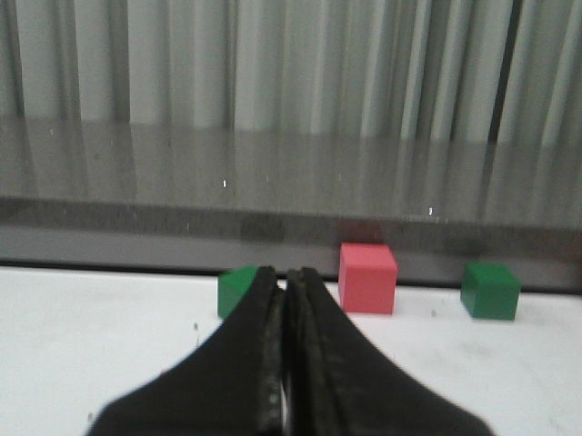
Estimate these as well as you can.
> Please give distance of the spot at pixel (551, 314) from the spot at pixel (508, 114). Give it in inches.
29.2
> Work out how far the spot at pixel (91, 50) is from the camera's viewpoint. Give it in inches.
43.4
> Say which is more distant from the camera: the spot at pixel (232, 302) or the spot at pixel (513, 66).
spot at pixel (513, 66)
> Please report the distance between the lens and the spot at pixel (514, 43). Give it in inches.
43.4
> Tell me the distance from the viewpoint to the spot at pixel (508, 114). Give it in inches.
45.3
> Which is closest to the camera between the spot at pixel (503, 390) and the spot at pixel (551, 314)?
spot at pixel (503, 390)
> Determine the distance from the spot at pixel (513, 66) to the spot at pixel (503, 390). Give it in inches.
36.7
